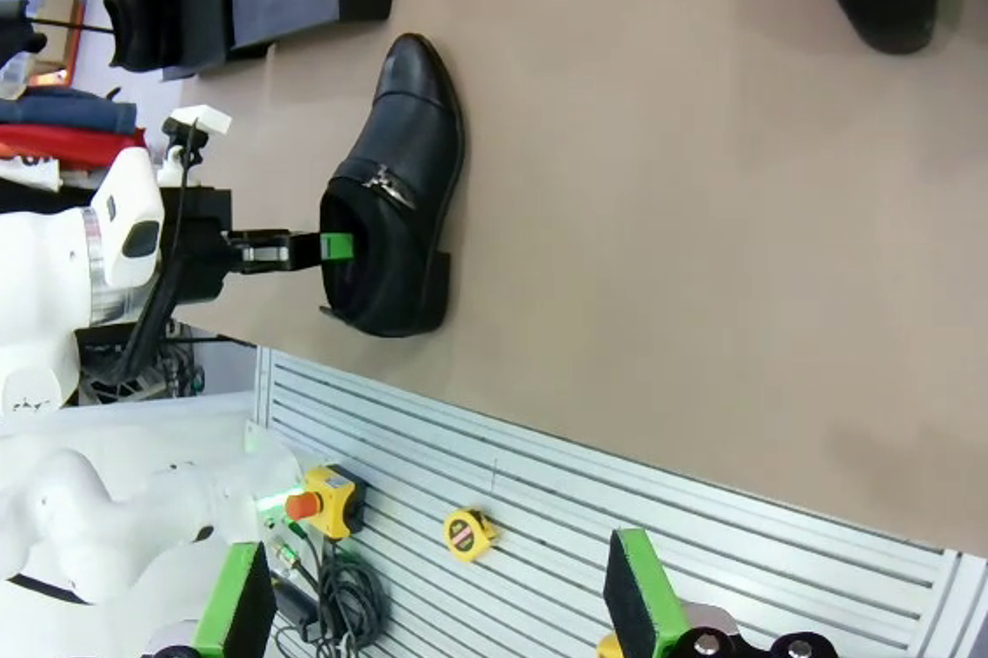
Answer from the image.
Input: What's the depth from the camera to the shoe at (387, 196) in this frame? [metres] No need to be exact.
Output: 0.49m
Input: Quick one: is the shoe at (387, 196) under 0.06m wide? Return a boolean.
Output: false
